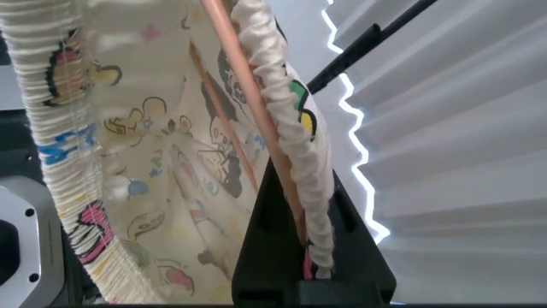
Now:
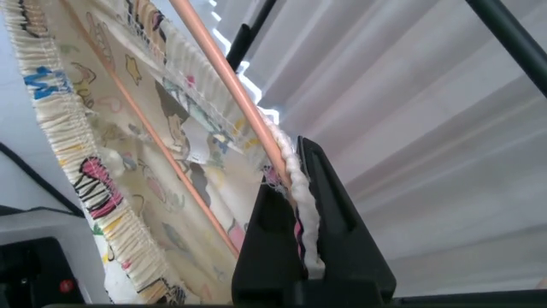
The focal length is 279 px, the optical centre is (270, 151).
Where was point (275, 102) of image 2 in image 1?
[364, 103]
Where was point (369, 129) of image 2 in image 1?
[465, 170]
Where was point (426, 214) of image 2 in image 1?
[503, 287]
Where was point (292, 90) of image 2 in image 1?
[387, 97]
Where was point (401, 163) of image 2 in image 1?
[491, 221]
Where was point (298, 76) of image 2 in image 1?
[399, 85]
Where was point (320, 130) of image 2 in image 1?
[401, 150]
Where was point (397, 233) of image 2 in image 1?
[455, 290]
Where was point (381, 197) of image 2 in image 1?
[451, 246]
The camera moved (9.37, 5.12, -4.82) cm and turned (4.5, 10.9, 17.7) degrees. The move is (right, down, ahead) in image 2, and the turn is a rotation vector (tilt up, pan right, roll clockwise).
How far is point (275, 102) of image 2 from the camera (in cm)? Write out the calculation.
Same point in image 1: (364, 103)
Lens distortion: small
Corrected for the turn = (364, 103) rotated by (-4.5, -10.9, -17.7) degrees = (293, 109)
Shift in x = 293 − 275 = 18 px
Pixels from centre = 293 − 270 = 23 px
Depth = (focal length × move right − pixels from centre × move ahead) ÷ shift = (279 × 9.37 − 23 × (-4.82)) ÷ 18 = (2614.23 − (-110.86)) ÷ 18 = 2725.09 ÷ 18 = 151.4 cm
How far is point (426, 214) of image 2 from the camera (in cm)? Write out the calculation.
Same point in image 1: (503, 287)
Lens distortion: too large to triangulate
Depth ≈ 100.3 cm
